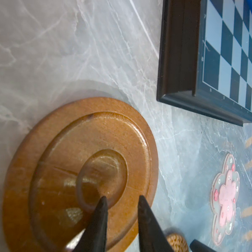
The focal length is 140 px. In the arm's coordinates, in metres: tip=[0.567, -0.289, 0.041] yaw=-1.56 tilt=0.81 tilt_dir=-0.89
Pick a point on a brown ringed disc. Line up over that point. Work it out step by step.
Brown ringed disc: at (79, 153)
Spot straight below the gripper: (114, 197)
Error right in the picture ≈ -0.027 m
Error up in the picture ≈ 0.034 m
Picture right, in the arm's axes = (cos(yaw), sin(yaw)) = (cos(-1.56), sin(-1.56)) = (0.011, -1.000)
Picture up, in the arm's axes = (-sin(yaw), cos(yaw)) = (1.000, 0.011)
Move = error right * picture right + error up * picture up = -0.027 * (0.011, -1.000) + 0.034 * (1.000, 0.011) = (0.034, 0.027) m
New position = tip + move = (0.567, -0.289) + (0.034, 0.027) = (0.601, -0.262) m
Length of the move = sqrt(0.034^2 + 0.027^2) = 0.043 m
Lined up before the move (within 0.02 m)? 0.043 >= 0.02, so no
